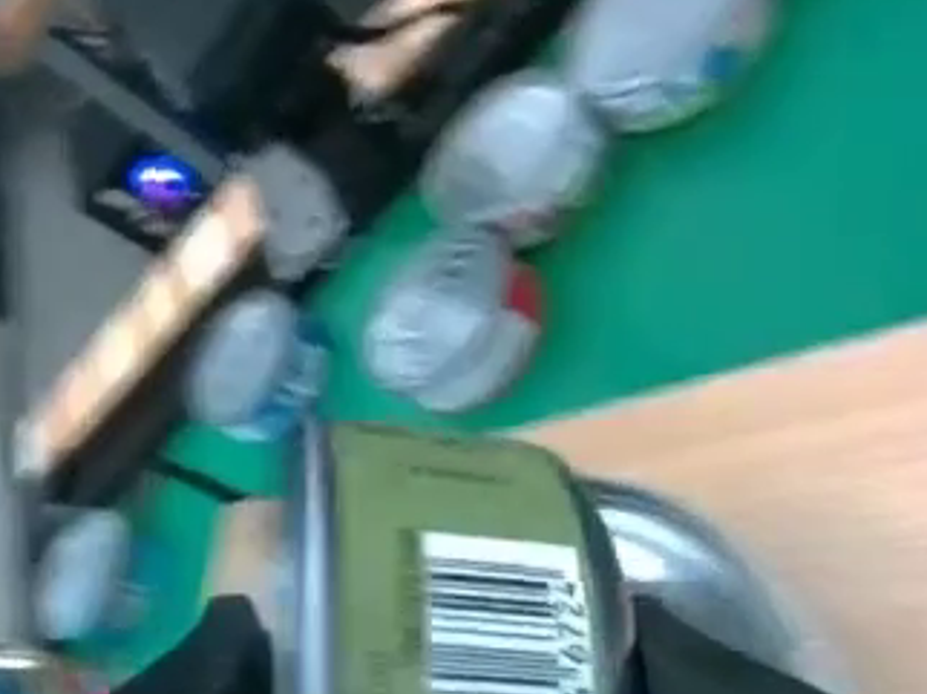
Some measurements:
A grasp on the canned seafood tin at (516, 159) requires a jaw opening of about 77 mm.
